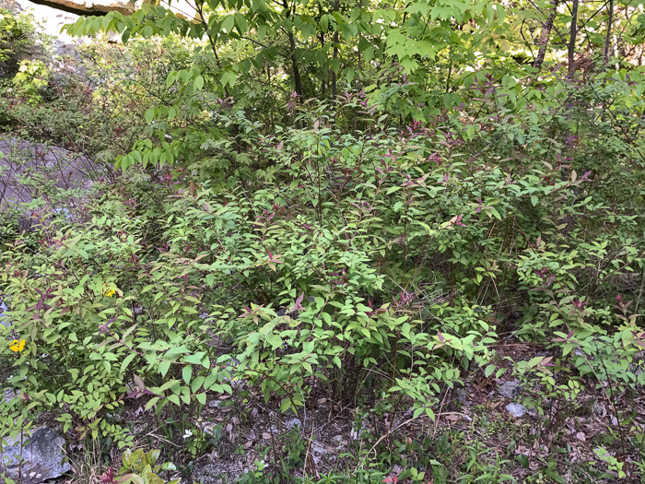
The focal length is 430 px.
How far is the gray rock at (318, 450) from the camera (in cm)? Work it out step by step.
Edges: (316, 439), (316, 464)
Physical size: about 13.8 cm
Apparent size = 464 - 439 = 25 px
Distance = focal length * physical size / apparent size = 430 * 13.8 / 25 = 237.4 cm
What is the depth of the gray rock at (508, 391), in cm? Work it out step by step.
Edges: (498, 390), (520, 390)
Physical size: about 15.3 cm
Apparent size = 520 - 498 = 22 px
Distance = focal length * physical size / apparent size = 430 * 15.3 / 22 = 299.0 cm
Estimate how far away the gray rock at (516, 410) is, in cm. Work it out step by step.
Edges: (506, 409), (526, 409)
Physical size: about 13.1 cm
Apparent size = 526 - 506 = 20 px
Distance = focal length * physical size / apparent size = 430 * 13.1 / 20 = 281.6 cm
